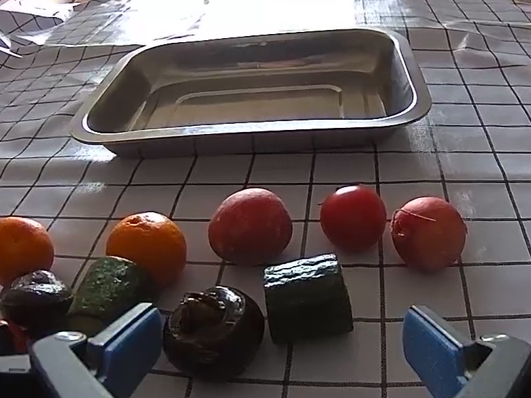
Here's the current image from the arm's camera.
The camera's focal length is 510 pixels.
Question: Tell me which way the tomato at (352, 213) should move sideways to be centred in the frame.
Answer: left

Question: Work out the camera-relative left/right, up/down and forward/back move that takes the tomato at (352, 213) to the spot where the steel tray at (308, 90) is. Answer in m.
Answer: 0.02 m left; 0.09 m up; 0.17 m forward

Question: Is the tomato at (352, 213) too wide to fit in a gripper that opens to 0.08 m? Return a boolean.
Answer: false

